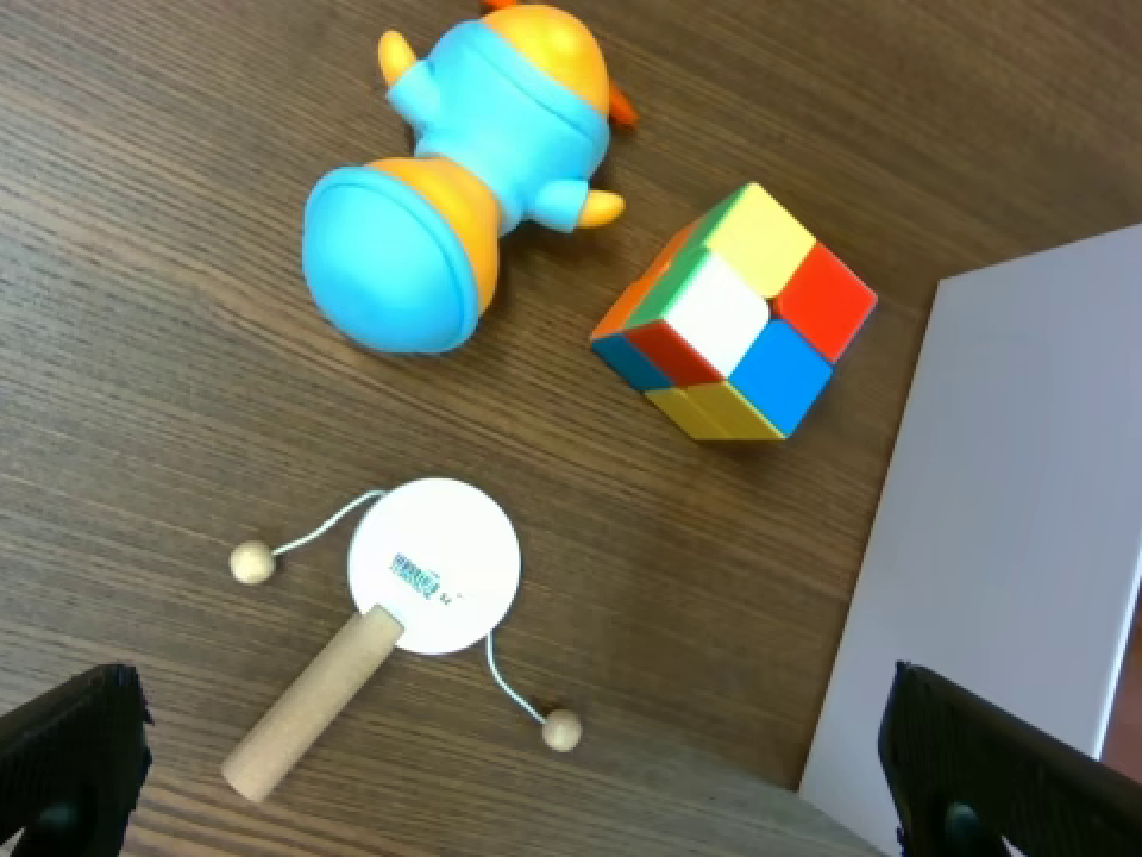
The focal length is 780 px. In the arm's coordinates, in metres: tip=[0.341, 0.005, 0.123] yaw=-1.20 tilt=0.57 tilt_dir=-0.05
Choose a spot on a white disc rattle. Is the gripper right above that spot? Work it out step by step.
White disc rattle: at (434, 555)
Where the gripper would land: (398, 576)
Error right in the picture ≈ 0.011 m
Error up in the picture ≈ 0.005 m
Picture right, in the arm's axes = (cos(yaw), sin(yaw)) = (cos(-1.20), sin(-1.20)) = (0.362, -0.932)
Picture up, in the arm's axes = (-sin(yaw), cos(yaw)) = (0.932, 0.362)
Move = error right · picture right + error up · picture up = 0.011 · (0.362, -0.932) + 0.005 · (0.932, 0.362) = (0.009, -0.008) m
New position = tip + move = (0.341, 0.005) + (0.009, -0.008) = (0.350, -0.003) m
Length of the move = √(0.009² + (-0.008)²) = 0.012 m
Lined up (within 0.02 m)? 0.012 < 0.02, so yes
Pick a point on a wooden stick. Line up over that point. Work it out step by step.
Wooden stick: at (360, 646)
Where the gripper would land: (398, 576)
Error right in the picture ≈ -0.010 m
Error up in the picture ≈ -0.018 m
Picture right, in the arm's axes = (cos(yaw), sin(yaw)) = (cos(-1.20), sin(-1.20)) = (0.362, -0.932)
Picture up, in the arm's axes = (-sin(yaw), cos(yaw)) = (0.932, 0.362)
Move = error right · picture right + error up · picture up = -0.010 · (0.362, -0.932) + (-0.018) · (0.932, 0.362) = (-0.020, 0.003) m
New position = tip + move = (0.341, 0.005) + (-0.020, 0.003) = (0.321, 0.008) m
Length of the move = √((-0.020)² + 0.003²) = 0.02022 m
Already lined up (within 0.02 m)? 0.02022 ≥ 0.02, so no
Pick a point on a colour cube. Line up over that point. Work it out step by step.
Colour cube: at (724, 334)
Where the gripper would land: (398, 576)
Error right in the picture ≈ 0.079 m
Error up in the picture ≈ 0.066 m
Picture right, in the arm's axes = (cos(yaw), sin(yaw)) = (cos(-1.20), sin(-1.20)) = (0.362, -0.932)
Picture up, in the arm's axes = (-sin(yaw), cos(yaw)) = (0.932, 0.362)
Move = error right · picture right + error up · picture up = 0.079 · (0.362, -0.932) + 0.066 · (0.932, 0.362) = (0.090, -0.050) m
New position = tip + move = (0.341, 0.005) + (0.090, -0.050) = (0.431, -0.045) m
Length of the move = √(0.090² + (-0.050)²) = 0.103 m
Already lined up (within 0.02 m)? 0.103 ≥ 0.02, so no
